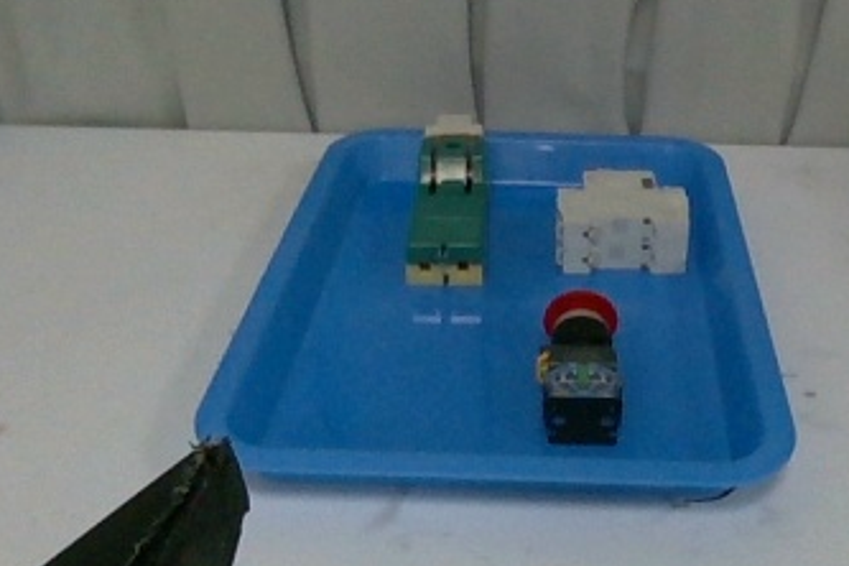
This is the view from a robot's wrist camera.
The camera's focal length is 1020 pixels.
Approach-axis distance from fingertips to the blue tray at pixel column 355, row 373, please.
34.2 cm

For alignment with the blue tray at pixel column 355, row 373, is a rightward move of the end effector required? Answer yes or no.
No

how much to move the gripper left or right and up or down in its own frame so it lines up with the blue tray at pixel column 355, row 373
Left: 10.6 cm; down: 25.1 cm

